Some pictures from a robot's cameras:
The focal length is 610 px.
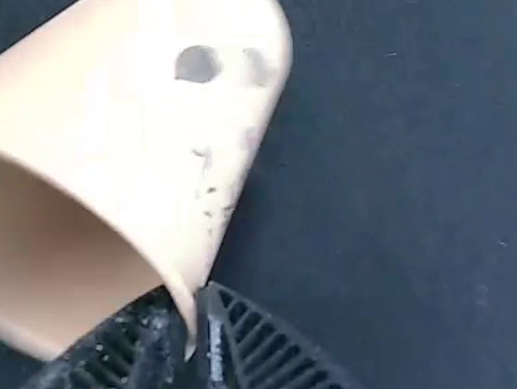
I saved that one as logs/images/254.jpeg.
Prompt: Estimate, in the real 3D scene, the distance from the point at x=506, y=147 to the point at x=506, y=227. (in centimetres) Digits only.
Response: 3.6

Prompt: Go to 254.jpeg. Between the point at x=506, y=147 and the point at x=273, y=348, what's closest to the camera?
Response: point at x=273, y=348

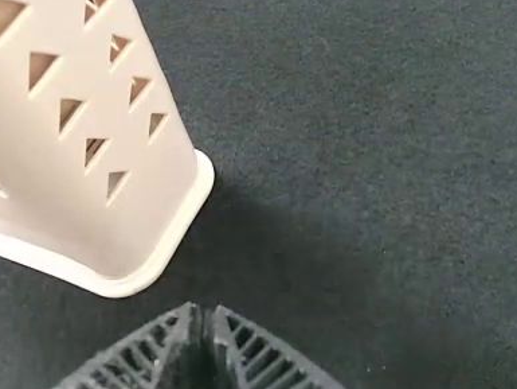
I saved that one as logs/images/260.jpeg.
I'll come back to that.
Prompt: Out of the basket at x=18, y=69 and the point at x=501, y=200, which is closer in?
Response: basket at x=18, y=69

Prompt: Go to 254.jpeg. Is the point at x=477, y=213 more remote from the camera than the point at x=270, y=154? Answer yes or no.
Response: Yes.

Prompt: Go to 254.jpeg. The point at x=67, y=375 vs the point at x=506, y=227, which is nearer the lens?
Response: point at x=67, y=375

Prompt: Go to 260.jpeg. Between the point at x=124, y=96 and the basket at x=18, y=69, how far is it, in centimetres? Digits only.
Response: 3.7

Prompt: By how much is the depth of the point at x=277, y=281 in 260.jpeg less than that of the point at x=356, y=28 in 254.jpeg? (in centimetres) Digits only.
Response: 4.6

